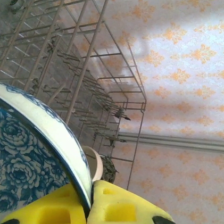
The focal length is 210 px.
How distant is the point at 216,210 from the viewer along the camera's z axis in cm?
72.0

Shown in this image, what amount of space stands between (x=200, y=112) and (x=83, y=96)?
39.7cm

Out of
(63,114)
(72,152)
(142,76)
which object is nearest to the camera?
(72,152)

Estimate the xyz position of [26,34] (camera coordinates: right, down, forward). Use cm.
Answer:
(-19.5, -17.7, 46.3)

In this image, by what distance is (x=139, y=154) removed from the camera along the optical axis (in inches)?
36.67

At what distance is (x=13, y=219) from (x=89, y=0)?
551 mm

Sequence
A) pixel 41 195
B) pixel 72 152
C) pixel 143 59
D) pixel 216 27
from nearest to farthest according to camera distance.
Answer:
1. pixel 72 152
2. pixel 41 195
3. pixel 216 27
4. pixel 143 59

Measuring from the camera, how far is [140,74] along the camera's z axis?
0.674 metres

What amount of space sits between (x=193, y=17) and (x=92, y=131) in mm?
451

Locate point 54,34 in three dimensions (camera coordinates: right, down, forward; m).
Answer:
(-0.151, -0.205, 0.545)

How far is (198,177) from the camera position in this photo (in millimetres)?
800

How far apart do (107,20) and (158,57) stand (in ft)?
0.574

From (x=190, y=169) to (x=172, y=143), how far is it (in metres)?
0.117

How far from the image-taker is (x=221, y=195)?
0.743 metres

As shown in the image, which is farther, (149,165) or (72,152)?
(149,165)

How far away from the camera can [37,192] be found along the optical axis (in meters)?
0.121

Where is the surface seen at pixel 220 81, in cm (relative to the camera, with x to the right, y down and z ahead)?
(29.6, -8.5, 61.3)

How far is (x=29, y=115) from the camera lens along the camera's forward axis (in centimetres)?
6.9

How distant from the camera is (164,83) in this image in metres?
0.677

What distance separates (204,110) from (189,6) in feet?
1.191

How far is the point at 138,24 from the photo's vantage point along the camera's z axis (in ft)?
1.768

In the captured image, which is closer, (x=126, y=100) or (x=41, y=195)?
(x=41, y=195)

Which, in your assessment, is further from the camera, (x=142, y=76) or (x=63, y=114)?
(x=142, y=76)
